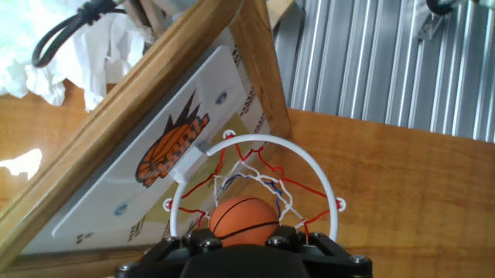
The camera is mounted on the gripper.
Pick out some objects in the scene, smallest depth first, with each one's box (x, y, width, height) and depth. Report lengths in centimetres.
- white plastic bag: [0, 0, 144, 110], 47.0 cm
- mini basketball hoop: [163, 130, 183, 111], 53.7 cm
- corrugated metal panel: [276, 0, 219, 142], 56.1 cm

